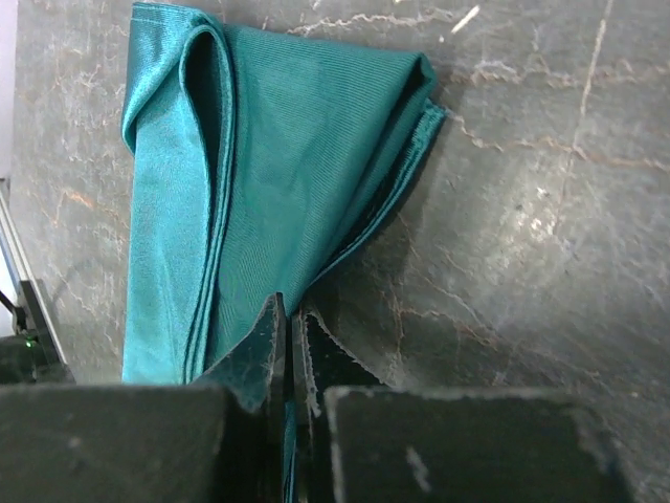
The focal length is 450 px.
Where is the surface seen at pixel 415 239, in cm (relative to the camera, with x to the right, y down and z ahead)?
(2.2, -0.3, 12.9)

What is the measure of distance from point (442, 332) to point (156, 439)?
0.339 ft

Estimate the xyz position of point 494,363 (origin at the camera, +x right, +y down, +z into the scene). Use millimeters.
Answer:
(39, 28, 116)

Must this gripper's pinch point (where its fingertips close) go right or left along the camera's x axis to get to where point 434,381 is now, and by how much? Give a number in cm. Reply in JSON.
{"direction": "right", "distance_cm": 4.2}

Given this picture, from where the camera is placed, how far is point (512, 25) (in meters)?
0.108

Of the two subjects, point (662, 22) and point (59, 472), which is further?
point (662, 22)

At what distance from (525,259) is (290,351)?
0.058m

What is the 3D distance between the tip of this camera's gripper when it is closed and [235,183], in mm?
56

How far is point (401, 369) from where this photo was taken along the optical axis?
135mm

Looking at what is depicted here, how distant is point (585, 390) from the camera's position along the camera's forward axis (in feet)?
0.335

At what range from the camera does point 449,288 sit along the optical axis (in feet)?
0.404

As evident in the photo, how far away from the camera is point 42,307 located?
1.473 feet

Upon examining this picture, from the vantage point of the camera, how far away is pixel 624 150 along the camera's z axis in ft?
0.311

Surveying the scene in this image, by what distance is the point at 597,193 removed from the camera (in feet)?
0.323

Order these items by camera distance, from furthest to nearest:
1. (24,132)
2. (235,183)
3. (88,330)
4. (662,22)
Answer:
1. (24,132)
2. (88,330)
3. (235,183)
4. (662,22)

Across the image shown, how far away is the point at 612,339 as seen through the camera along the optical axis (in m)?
0.098

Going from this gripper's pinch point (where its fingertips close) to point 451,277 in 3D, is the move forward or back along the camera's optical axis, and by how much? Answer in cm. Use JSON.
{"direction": "back", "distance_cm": 2.6}

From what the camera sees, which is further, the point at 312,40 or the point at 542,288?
the point at 312,40

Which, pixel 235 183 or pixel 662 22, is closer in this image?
pixel 662 22

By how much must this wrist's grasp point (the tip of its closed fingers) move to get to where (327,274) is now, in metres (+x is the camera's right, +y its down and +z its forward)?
(0.012, -0.010, 0.004)

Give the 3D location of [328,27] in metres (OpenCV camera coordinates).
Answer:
(-0.002, -0.072, 0.147)

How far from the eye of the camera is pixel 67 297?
37.9 centimetres

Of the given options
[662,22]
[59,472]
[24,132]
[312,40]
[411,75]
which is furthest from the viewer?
[24,132]

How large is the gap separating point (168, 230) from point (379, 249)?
0.121 meters

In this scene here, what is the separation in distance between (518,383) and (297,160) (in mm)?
91

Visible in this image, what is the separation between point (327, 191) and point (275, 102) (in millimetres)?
42
